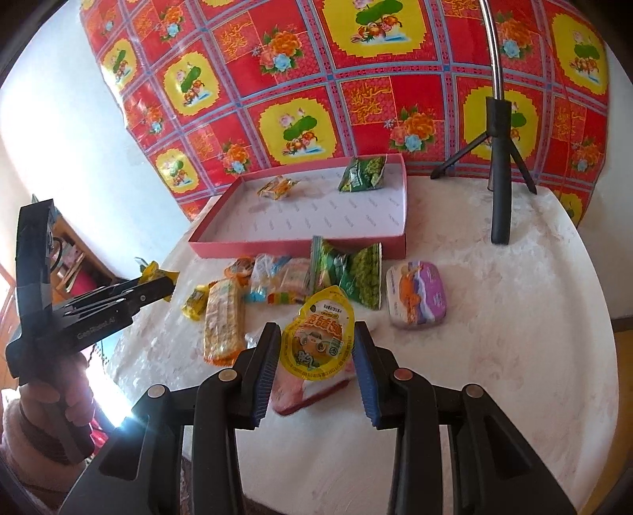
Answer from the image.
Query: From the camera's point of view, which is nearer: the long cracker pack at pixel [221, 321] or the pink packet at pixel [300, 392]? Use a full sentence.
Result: Of the long cracker pack at pixel [221, 321] and the pink packet at pixel [300, 392], nearest the camera position is the pink packet.
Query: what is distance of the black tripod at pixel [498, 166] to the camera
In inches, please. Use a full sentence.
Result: The depth at the black tripod at pixel [498, 166] is 7.3 inches.
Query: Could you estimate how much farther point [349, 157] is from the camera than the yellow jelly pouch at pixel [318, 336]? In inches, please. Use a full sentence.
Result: Taking the yellow jelly pouch at pixel [318, 336] as the reference, point [349, 157] is farther away by 8.5 inches.
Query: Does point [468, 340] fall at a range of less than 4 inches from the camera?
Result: no
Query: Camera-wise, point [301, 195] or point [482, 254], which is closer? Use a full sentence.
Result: Point [301, 195] and point [482, 254] differ in depth, and the closer of them is point [482, 254].
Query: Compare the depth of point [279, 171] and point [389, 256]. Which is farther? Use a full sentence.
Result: Between point [389, 256] and point [279, 171], the one that lies farther from the camera is point [279, 171].
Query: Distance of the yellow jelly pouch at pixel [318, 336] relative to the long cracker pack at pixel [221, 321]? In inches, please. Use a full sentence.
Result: The direct distance between the long cracker pack at pixel [221, 321] and the yellow jelly pouch at pixel [318, 336] works out to 5.3 inches.
